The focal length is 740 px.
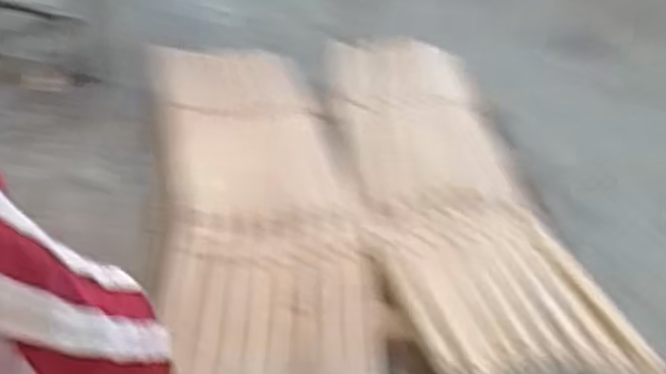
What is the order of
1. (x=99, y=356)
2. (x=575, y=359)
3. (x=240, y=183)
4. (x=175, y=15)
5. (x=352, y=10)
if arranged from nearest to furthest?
(x=99, y=356) → (x=575, y=359) → (x=240, y=183) → (x=175, y=15) → (x=352, y=10)

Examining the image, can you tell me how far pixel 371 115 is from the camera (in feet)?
6.127

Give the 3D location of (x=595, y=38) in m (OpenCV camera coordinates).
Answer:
(0.723, -0.411, 2.049)

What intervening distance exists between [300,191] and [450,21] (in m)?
1.134

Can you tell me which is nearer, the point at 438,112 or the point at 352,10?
the point at 438,112

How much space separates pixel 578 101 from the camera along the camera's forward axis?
6.488 ft

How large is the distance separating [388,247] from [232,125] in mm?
552

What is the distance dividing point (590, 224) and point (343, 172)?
610mm

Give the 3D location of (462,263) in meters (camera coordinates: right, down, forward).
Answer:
(0.273, 0.161, 1.554)

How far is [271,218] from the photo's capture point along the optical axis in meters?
1.615

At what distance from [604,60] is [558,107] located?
0.194 meters

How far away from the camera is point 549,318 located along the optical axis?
1.447 metres

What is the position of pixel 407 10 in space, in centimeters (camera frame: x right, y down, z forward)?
(26.9, -63.8, 267.7)

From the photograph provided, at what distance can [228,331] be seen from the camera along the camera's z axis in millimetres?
1457

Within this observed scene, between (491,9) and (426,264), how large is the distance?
1.356 metres

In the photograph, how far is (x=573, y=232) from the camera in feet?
5.833

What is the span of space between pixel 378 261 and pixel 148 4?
4.497 feet

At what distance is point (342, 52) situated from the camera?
81.64 inches

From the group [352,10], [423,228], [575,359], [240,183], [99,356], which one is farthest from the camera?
[352,10]

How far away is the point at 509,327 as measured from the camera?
56.68 inches

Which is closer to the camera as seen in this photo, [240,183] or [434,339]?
[434,339]

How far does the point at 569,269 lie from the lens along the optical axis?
1575 mm

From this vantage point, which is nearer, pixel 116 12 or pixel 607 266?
pixel 607 266
